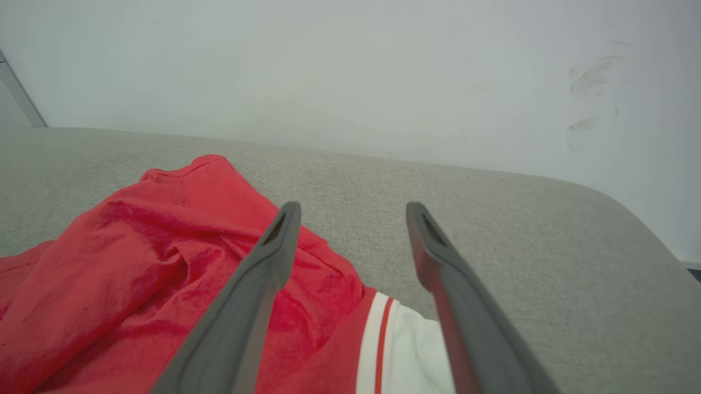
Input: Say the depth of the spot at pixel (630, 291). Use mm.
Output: 223 millimetres
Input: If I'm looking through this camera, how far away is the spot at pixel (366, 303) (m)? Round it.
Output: 0.18 metres
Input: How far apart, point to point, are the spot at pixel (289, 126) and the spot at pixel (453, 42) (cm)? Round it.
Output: 37 centimetres
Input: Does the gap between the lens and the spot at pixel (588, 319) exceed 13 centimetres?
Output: Yes
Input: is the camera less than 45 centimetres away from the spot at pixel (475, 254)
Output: Yes
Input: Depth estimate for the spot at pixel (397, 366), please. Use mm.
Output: 151 millimetres
